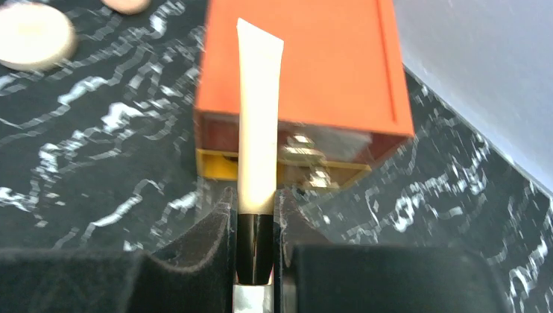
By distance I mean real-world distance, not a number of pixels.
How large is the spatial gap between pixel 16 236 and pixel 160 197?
13.1 cm

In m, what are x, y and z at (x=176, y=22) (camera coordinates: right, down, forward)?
(-0.132, -0.176, 0.422)

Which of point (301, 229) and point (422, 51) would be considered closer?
point (301, 229)

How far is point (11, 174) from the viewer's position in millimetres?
315

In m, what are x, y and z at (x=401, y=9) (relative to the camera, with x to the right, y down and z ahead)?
(0.175, -0.207, 0.452)

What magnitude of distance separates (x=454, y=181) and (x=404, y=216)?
0.09m

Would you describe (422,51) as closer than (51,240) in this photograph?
No

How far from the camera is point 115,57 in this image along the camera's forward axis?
0.39 metres

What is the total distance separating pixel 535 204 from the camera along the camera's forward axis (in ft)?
1.40

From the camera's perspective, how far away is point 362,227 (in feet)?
1.20

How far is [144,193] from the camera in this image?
1.095 ft

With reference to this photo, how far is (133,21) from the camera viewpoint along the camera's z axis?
0.41 meters

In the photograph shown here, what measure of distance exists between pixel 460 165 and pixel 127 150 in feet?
1.35

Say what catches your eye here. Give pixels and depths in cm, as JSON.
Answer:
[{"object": "tube", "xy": [259, 118], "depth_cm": 15.1}, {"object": "orange box", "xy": [309, 50], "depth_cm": 25.8}]

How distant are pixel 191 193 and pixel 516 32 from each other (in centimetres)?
41.4

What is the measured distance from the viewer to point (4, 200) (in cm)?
30.5

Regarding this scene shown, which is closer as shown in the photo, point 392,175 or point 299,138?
point 299,138

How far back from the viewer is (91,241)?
0.31 m
